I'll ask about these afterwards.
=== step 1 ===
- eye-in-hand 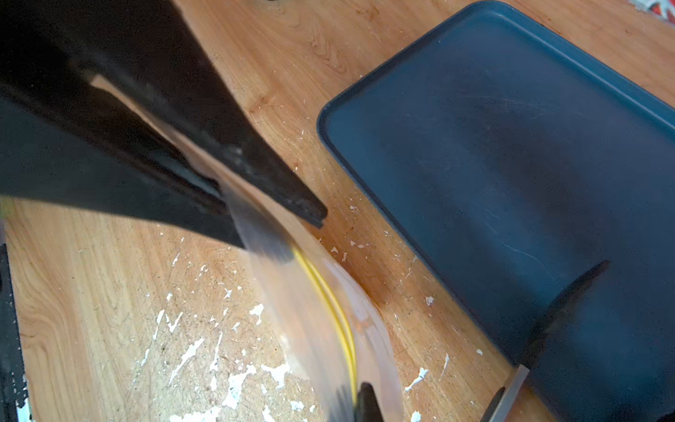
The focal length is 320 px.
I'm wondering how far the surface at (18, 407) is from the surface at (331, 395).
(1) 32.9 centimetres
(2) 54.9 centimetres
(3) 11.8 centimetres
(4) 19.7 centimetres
1
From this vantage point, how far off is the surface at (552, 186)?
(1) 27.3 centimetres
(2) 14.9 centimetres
1
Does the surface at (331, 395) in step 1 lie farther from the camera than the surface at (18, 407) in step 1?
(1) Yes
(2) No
2
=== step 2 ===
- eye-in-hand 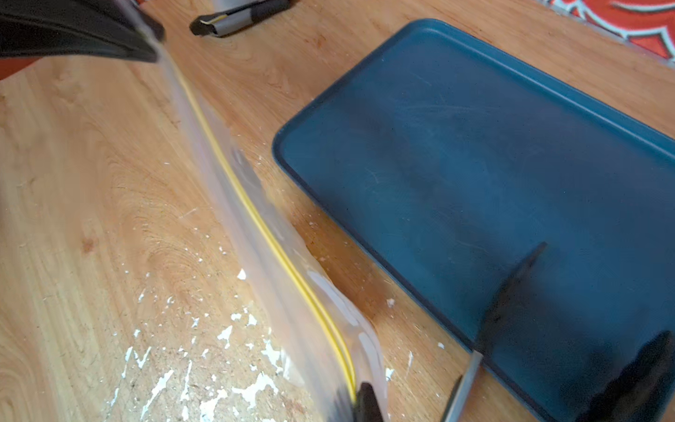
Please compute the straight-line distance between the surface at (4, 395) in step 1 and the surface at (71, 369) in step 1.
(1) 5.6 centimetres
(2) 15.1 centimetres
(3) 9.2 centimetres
1
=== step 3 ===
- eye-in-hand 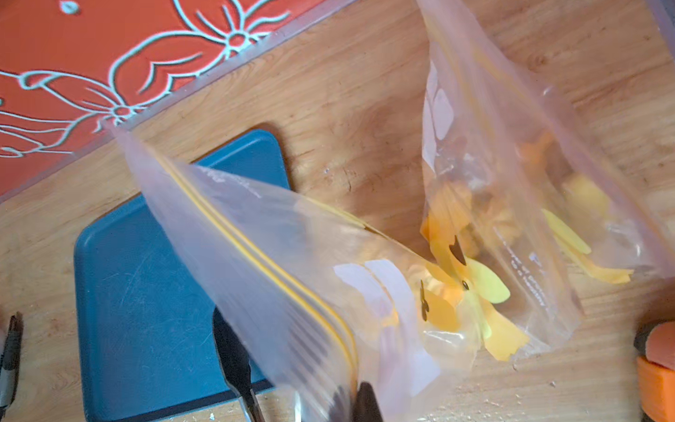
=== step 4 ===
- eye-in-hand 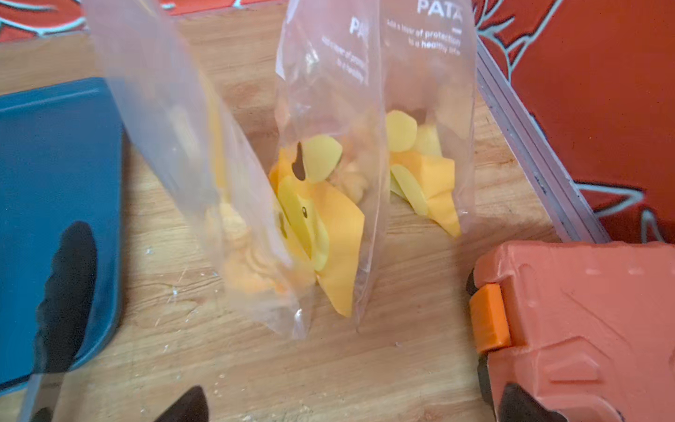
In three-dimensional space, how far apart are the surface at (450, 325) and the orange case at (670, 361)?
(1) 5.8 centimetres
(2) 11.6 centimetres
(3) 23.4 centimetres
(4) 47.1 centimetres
2
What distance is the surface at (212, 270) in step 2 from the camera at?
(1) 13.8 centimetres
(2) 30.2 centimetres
2
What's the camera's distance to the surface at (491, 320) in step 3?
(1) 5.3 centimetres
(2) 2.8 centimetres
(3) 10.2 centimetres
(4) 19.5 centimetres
4
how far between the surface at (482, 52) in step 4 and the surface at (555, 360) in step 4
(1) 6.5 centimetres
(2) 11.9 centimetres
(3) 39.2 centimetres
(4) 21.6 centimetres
3
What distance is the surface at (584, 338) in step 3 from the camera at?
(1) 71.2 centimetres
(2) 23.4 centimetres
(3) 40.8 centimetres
2
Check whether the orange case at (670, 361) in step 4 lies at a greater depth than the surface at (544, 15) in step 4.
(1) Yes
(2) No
2
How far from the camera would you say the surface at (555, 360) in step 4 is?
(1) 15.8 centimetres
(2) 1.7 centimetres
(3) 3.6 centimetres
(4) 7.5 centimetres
1
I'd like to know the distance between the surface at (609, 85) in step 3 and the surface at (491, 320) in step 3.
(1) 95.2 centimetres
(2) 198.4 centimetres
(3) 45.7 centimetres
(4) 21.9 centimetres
4
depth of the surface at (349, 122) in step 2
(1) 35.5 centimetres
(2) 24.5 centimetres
1
